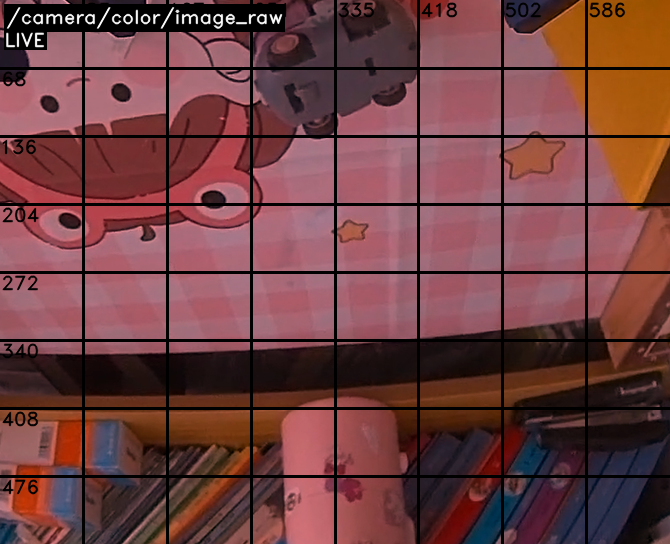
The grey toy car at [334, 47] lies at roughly 21.7 centimetres from the camera.
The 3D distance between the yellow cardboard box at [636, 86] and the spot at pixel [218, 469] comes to 44.7 centimetres.
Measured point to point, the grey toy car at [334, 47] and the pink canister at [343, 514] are 30.7 centimetres apart.
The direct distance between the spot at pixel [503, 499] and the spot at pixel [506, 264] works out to 20.9 centimetres.
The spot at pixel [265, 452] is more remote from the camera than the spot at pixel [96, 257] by 14.9 centimetres.
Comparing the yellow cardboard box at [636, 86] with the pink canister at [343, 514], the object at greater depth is the pink canister.
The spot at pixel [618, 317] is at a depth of 44.5 centimetres.
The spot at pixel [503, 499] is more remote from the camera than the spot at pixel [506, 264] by 8.4 centimetres.
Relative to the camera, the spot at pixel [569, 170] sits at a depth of 33.9 centimetres.
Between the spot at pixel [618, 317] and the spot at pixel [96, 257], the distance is 35.9 centimetres.
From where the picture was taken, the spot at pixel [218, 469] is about 51.5 centimetres away.
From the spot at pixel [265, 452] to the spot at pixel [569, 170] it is 33.1 centimetres.
